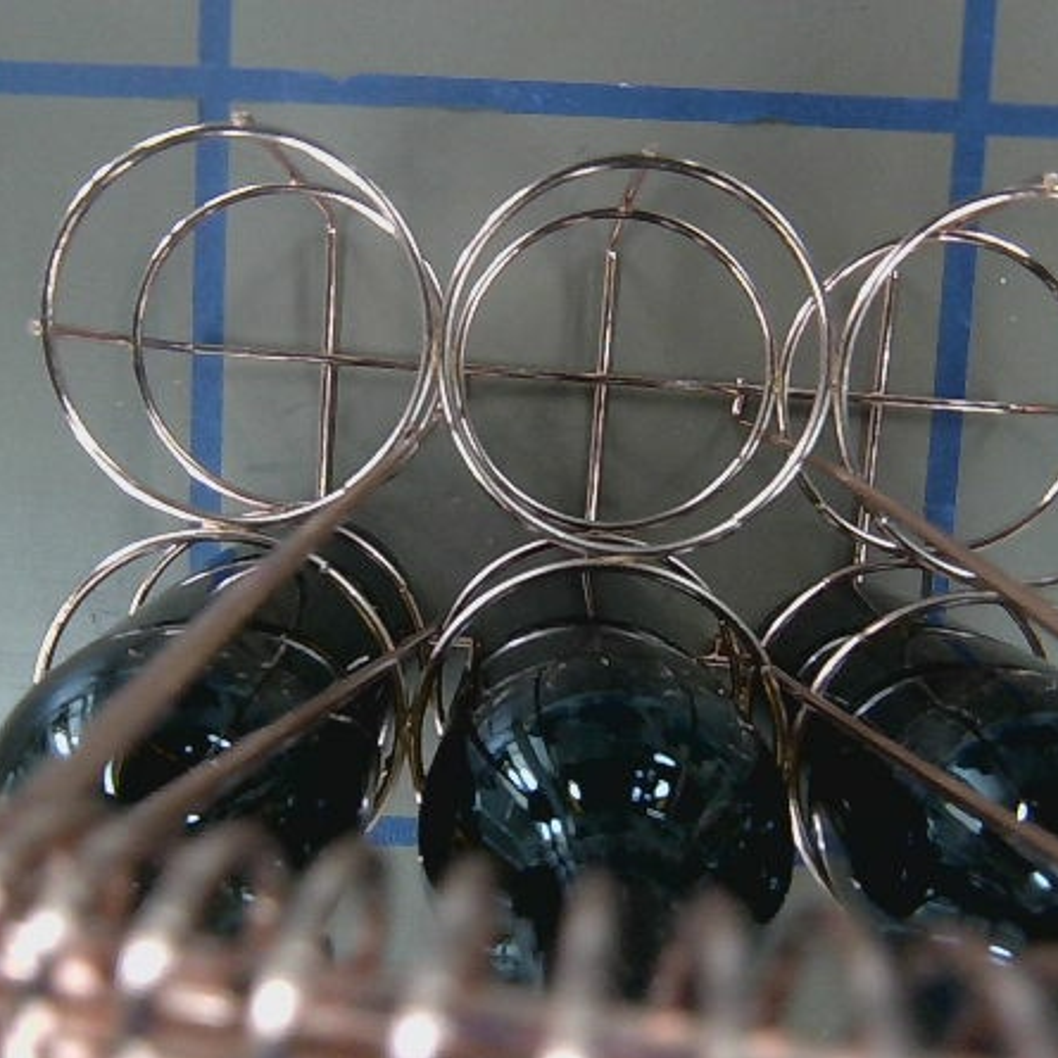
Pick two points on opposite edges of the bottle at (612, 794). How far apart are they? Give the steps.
Actual span ≈ 5.3 cm
Opposite edges: (496, 864), (745, 716)
Apparent span = √((745 - 496)² + (864 - 716)²) = 290 px
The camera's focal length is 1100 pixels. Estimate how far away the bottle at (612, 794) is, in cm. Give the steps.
Distance from the camera = focal length · actual span / apparent span = 1100 · 5.3 / 290 = 20.1 cm
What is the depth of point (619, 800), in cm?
18.1
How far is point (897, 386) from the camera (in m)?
0.35
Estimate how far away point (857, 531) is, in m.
0.35
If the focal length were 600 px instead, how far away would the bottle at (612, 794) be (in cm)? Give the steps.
Distance from the camera = focal length · actual span / apparent span = 600 · 5.3 / 290 = 11.0 cm
